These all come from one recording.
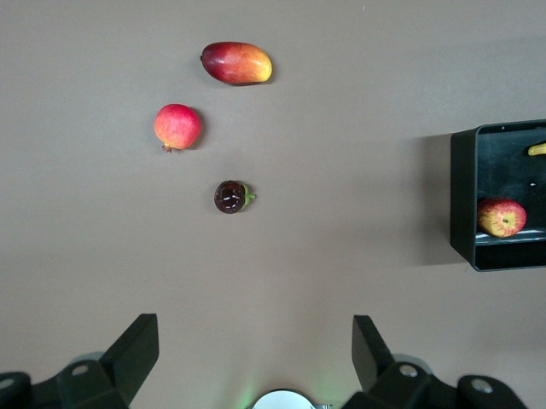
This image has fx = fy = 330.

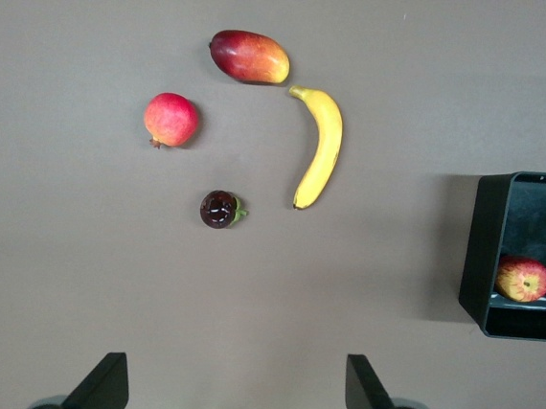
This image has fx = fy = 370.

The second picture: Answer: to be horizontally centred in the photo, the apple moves left.
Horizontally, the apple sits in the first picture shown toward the right.
